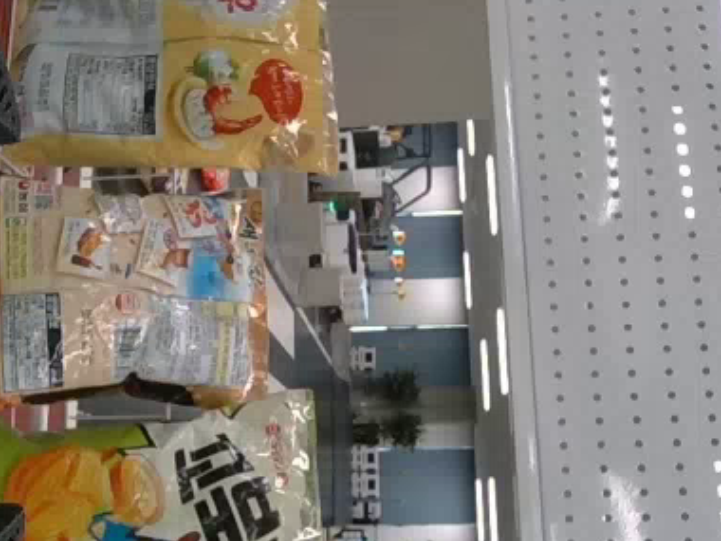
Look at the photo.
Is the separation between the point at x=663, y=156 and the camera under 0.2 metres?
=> no
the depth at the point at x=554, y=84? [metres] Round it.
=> Somewhere near 0.57 metres.
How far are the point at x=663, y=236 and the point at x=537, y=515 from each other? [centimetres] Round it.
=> Looks like 21 centimetres.
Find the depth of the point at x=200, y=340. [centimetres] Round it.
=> About 49 centimetres.
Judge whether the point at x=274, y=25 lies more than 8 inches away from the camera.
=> yes
